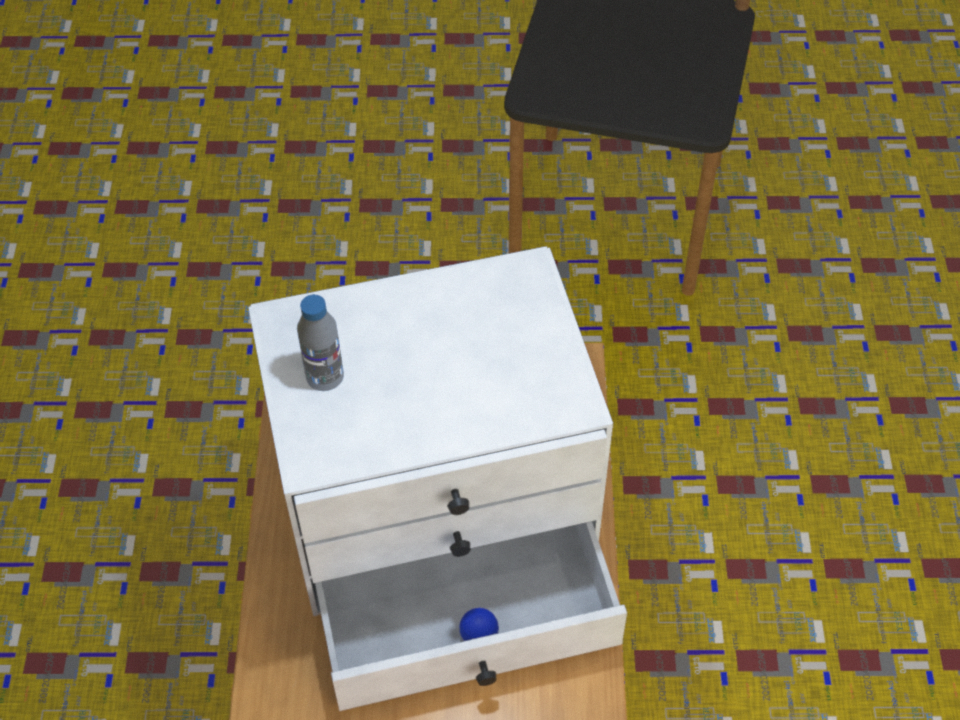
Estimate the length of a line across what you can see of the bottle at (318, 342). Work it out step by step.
Physical span: about 4.5 cm
Edges: (300, 345), (338, 339)
Span in the image = sqrt((338 - 300)^2 + (345 - 339)^2) = 38 px
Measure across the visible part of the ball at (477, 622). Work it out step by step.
Physical span: about 5.0 cm
Edges: (459, 627), (496, 618)
Span in the image = sqrt((496 - 459)^2 + (627 - 618)^2) = 38 px
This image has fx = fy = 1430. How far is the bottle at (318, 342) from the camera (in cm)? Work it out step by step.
Depth = focal length * physical span / span in the image = 1430 * 4.5 / 38 = 169.3 cm
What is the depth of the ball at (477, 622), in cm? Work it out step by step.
Depth = focal length * physical span / span in the image = 1430 * 5.0 / 38 = 188.2 cm
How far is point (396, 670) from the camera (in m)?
1.804
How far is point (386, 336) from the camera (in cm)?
181.9
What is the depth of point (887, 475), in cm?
278.5
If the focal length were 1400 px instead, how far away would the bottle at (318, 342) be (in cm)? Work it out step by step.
Depth = focal length * physical span / span in the image = 1400 * 4.5 / 38 = 165.8 cm
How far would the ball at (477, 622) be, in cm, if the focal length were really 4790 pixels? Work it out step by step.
Depth = focal length * physical span / span in the image = 4790 * 5.0 / 38 = 630.3 cm
